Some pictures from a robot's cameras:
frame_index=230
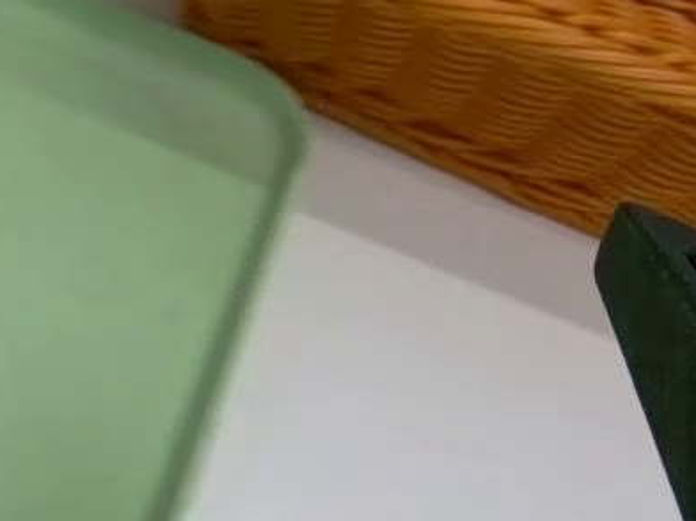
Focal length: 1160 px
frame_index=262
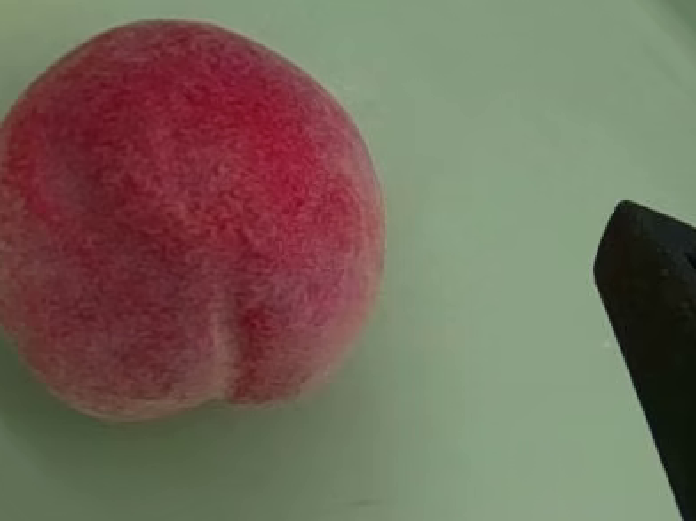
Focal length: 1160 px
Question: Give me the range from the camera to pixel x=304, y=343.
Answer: ~189 mm

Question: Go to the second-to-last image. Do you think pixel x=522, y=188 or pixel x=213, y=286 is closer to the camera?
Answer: pixel x=213, y=286

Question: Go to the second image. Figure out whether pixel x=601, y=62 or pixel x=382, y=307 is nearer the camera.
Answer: pixel x=382, y=307

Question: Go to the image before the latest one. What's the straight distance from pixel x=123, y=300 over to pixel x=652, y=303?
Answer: ~222 mm

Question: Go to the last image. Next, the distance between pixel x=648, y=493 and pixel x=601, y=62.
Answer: ~104 mm

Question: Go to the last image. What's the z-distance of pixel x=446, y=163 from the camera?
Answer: ~276 mm

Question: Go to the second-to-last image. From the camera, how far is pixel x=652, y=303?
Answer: ~120 mm

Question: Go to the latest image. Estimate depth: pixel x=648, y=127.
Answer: ~297 mm

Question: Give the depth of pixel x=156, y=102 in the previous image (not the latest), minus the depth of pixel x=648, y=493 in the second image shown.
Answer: 113 mm

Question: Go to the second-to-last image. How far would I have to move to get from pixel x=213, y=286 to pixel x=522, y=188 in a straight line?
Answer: ~118 mm

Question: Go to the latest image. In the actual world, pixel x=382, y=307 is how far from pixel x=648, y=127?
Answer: ~84 mm

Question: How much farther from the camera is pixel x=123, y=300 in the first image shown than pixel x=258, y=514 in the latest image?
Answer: 91 mm

